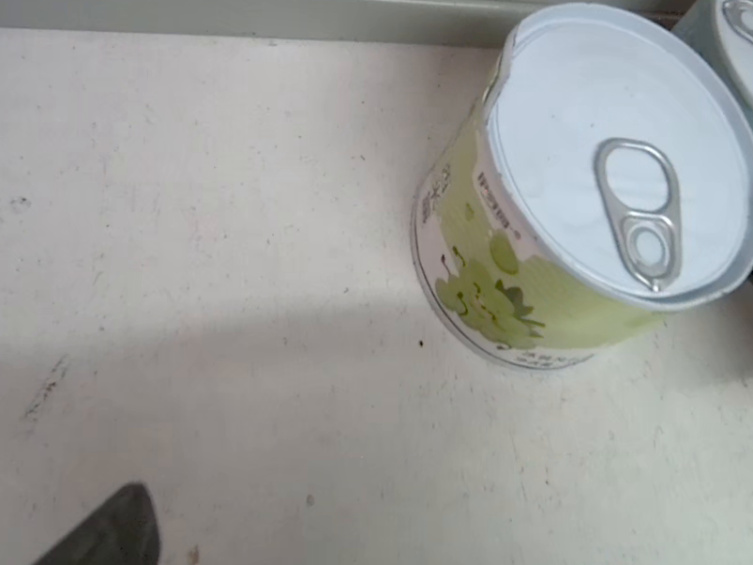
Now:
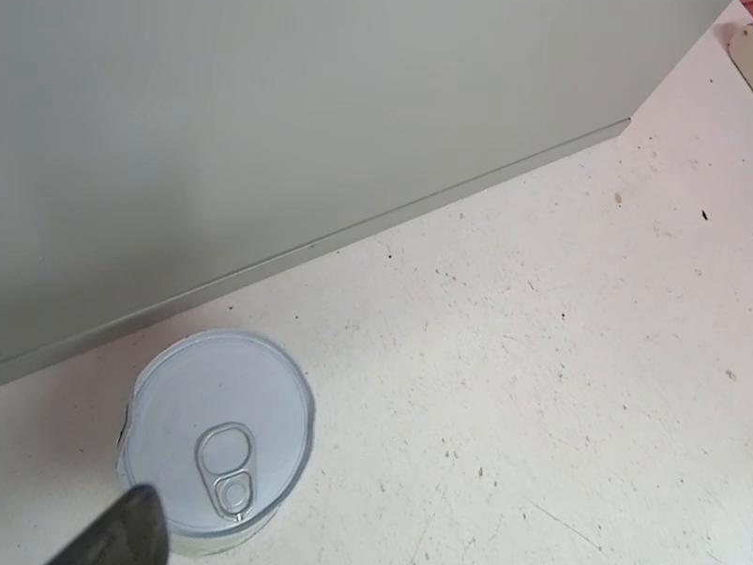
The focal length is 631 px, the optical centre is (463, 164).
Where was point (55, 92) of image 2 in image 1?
out of view
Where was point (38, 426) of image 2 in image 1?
[314, 105]
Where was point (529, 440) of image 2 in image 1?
out of view
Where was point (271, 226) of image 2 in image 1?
out of view
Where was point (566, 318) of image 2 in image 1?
out of view
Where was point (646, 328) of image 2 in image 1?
out of view
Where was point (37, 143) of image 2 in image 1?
out of view
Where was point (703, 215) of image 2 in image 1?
out of view
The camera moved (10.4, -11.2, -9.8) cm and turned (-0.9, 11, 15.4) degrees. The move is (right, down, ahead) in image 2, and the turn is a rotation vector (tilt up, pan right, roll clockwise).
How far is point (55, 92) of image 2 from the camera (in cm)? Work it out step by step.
In image 1: out of view, so can't triangulate
Depth by eye ≈ 16.9 cm
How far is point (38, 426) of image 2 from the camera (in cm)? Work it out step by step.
In image 1: (314, 105)
Lens distortion: small, but non-square pixels can throw off triangulation
Depth by eye ≈ 28.0 cm
